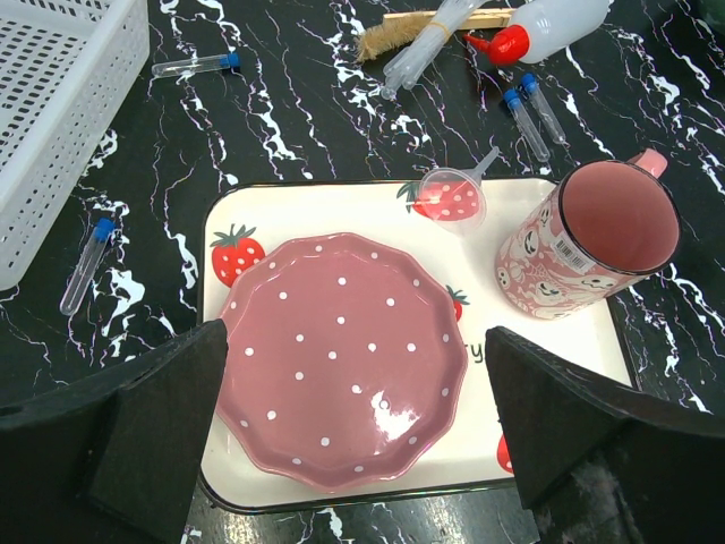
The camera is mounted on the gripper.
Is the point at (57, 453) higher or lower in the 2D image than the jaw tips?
In the 2D image, the point at (57, 453) appears lower than the jaw tips.
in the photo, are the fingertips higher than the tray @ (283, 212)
No.
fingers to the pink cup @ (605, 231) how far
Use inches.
The gap is 10.1 in.
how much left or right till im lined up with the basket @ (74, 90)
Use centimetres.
I'd say 20.4 cm left.
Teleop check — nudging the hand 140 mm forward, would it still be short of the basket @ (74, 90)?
yes
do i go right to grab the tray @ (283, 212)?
no
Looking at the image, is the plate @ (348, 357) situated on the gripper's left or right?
Left!
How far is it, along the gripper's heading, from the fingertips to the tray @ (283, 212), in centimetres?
21.7 cm more.
